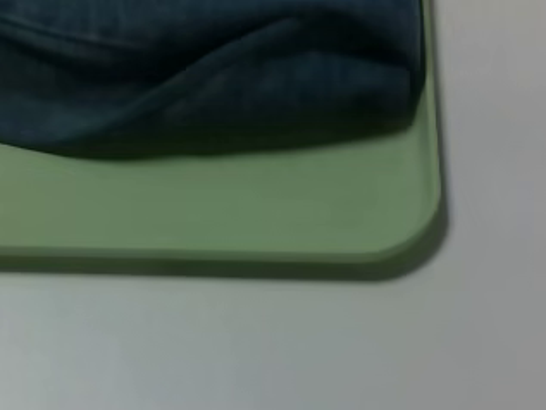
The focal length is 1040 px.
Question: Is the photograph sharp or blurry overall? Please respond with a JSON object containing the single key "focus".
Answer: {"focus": "blurry"}

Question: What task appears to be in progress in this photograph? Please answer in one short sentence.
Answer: The task appears to involve handling or folding a piece of fabric.

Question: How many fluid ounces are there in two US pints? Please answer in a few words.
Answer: 32 US fluid ounces.

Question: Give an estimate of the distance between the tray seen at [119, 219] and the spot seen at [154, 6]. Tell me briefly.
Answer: They're about 8.2 cm apart.

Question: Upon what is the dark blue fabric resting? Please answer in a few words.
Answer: On a green tray or board.

